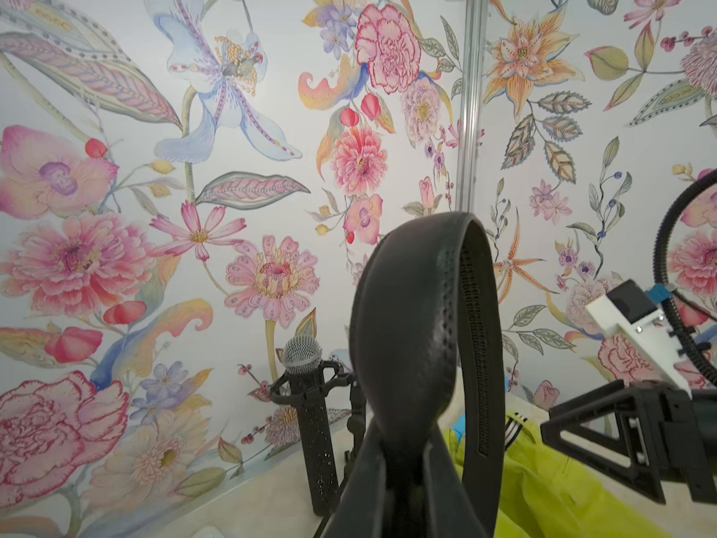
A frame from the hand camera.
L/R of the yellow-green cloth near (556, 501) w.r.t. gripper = right
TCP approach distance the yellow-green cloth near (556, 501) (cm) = 12.0
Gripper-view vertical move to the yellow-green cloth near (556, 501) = down
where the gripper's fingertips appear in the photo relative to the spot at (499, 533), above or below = above
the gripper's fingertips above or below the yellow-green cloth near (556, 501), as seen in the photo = above
